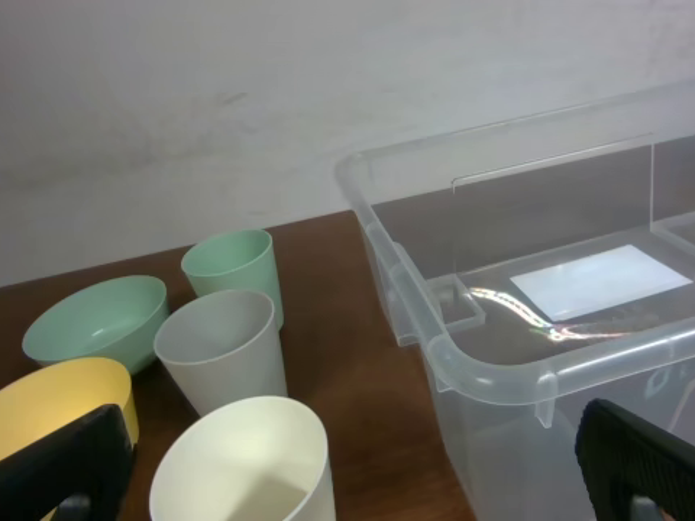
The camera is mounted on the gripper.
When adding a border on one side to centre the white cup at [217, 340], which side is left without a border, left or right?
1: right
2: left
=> 1
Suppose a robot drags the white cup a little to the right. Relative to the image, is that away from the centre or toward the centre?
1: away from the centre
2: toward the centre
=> 2
